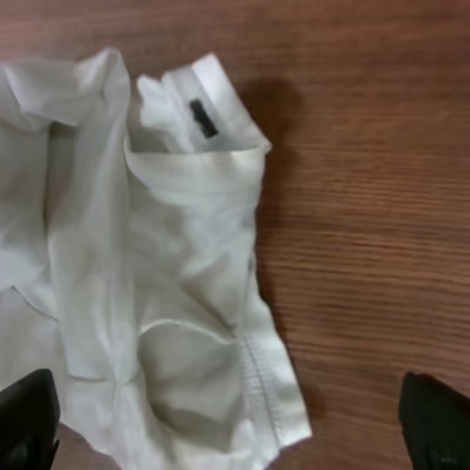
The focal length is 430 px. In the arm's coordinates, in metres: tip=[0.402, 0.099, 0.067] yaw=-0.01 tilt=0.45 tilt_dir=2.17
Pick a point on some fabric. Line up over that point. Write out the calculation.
Fabric: pixel (41, 223)
Spot straight below the gripper: (290, 311)
Offset right in the image ~ -0.093 m
Offset up in the image ~ 0.034 m
Image right, in the arm's axes = (cos(yaw), sin(yaw)) = (cos(-0.01), sin(-0.01)) = (1.000, -0.010)
Image up, in the arm's axes = (-sin(yaw), cos(yaw)) = (0.010, 1.000)
Move = offset right * image right + offset up * image up = -0.093 * (1.000, -0.010) + 0.034 * (0.010, 1.000) = (-0.093, 0.035) m
Goal = tip + move = (0.402, 0.099) + (-0.093, 0.035) = (0.309, 0.134) m
Length of the move = sqrt((-0.093)**2 + 0.035**2) = 0.099 m
Lined up before the move (within 0.02 m)? 0.099 >= 0.02, so no
